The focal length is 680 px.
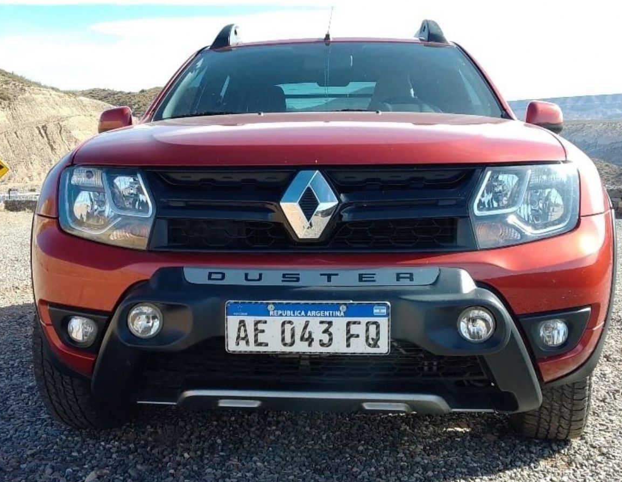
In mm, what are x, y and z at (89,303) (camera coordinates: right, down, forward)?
(-692, 196, 2145)

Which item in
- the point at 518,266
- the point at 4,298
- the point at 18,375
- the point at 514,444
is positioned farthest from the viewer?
the point at 4,298

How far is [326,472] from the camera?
2364 mm

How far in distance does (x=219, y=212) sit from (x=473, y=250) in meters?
0.78

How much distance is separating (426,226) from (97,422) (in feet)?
4.73

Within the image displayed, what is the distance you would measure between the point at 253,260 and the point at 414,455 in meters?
1.00

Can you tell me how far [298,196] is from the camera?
6.73 ft

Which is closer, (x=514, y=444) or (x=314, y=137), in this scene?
(x=314, y=137)

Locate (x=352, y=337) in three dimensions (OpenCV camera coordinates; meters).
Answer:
(0.12, 0.28, 2.01)

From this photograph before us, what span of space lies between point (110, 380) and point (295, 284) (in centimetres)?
69

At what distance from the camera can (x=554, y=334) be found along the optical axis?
212cm

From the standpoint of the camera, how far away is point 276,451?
253 centimetres

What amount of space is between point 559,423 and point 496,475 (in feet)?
1.07

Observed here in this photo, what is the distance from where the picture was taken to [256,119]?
8.89 feet

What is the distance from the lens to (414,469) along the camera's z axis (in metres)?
2.38

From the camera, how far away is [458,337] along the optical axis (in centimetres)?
200

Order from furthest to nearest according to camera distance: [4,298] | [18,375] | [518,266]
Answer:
[4,298] → [18,375] → [518,266]

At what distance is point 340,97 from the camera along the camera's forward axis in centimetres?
332

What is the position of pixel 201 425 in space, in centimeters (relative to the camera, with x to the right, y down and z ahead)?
(-44, 74, 275)

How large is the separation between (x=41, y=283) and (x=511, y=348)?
1.51 m

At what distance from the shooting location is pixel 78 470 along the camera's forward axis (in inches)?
93.5

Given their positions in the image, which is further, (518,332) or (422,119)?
(422,119)
